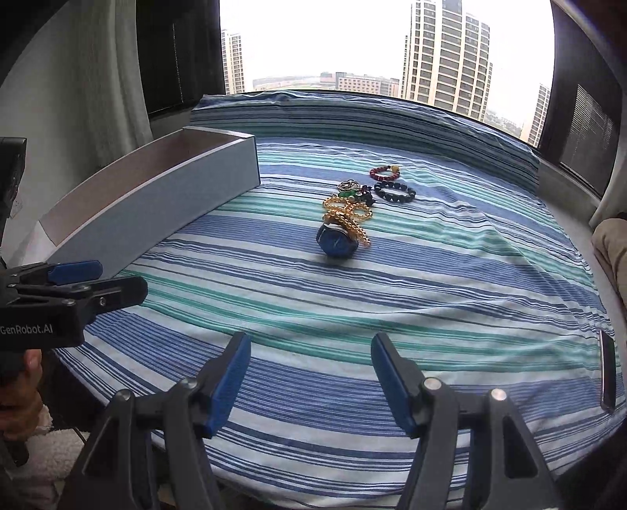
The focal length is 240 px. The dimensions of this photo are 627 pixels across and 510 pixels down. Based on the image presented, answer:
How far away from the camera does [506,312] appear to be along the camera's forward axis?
0.765 feet

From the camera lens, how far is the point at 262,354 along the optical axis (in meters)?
0.22

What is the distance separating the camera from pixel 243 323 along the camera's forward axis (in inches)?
9.27

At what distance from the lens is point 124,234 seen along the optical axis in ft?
0.88

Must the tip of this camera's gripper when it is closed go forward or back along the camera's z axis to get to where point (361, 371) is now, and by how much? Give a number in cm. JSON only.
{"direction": "forward", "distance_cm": 7.5}

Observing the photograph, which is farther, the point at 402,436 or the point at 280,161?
the point at 280,161

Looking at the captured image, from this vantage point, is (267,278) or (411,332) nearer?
(411,332)

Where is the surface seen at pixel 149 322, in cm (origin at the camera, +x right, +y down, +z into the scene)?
(-18.8, 6.0, 23.3)

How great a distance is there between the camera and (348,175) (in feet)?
1.50

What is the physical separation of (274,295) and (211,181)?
223mm

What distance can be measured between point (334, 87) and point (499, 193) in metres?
0.62

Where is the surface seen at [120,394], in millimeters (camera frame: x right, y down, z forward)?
(-71, 46, 60)

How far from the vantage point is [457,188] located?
44.4 centimetres

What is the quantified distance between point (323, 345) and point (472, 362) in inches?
6.39

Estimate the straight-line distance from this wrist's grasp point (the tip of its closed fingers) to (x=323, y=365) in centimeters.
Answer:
9.5

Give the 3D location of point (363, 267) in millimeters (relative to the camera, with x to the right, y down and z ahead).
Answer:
(64, -3, 287)

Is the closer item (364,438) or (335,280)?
(364,438)

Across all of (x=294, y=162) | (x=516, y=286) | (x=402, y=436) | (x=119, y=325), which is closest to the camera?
(x=402, y=436)

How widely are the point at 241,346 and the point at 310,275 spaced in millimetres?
180

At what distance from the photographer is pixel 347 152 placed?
543mm

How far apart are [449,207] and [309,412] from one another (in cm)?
40.8

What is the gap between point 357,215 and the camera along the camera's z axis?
13.74 inches

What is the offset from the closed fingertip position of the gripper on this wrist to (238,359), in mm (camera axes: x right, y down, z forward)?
(-33, 3, -30)

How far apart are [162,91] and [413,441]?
1.30 m

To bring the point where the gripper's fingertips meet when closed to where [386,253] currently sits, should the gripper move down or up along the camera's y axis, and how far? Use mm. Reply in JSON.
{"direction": "up", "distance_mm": 59}

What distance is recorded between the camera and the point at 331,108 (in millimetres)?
570

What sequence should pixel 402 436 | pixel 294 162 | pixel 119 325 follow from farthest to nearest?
pixel 294 162, pixel 119 325, pixel 402 436
